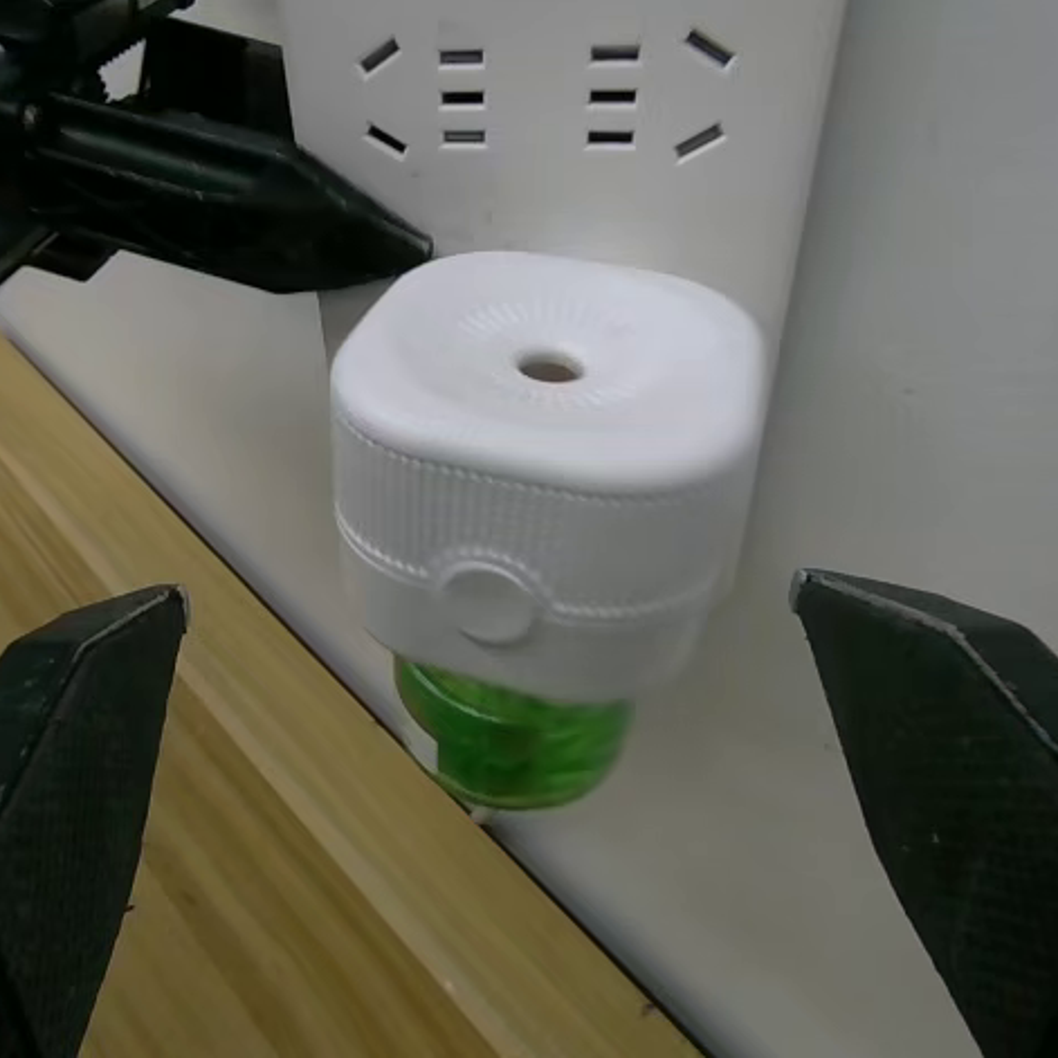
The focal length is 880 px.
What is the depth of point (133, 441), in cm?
51.2
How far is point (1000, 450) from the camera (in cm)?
15.8
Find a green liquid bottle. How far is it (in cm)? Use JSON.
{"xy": [511, 737], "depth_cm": 14.5}
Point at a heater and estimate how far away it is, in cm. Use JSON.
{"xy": [542, 486], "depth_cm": 10.3}
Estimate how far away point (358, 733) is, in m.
0.399
